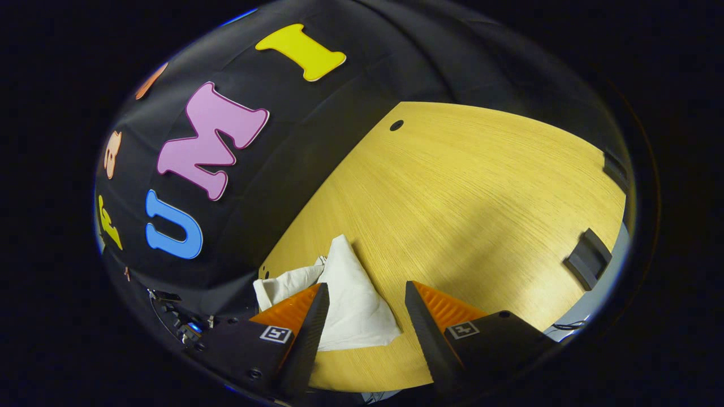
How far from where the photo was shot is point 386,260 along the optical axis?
0.311 m

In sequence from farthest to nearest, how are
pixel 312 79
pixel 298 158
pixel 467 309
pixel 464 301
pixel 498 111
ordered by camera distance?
pixel 298 158 → pixel 312 79 → pixel 498 111 → pixel 464 301 → pixel 467 309

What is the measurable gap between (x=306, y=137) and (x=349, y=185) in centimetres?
24.6

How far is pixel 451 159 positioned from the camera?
31.6 cm

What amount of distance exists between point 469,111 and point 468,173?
22.9cm

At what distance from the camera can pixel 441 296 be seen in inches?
4.32

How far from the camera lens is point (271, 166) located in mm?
562

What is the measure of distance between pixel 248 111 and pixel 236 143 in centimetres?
12.7

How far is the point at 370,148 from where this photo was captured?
1.874 feet

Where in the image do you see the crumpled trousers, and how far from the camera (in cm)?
[353,306], 25.0 cm

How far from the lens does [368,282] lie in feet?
0.916

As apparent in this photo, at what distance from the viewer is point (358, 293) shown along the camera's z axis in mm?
263

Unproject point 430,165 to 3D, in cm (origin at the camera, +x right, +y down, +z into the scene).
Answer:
(14.1, -10.1, 35.1)

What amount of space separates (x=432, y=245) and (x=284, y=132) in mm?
557

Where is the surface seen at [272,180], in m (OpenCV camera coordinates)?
(-0.326, -0.112, 0.592)

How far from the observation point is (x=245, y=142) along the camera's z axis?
463 millimetres

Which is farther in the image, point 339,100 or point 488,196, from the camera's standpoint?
point 339,100

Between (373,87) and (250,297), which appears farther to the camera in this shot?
(250,297)
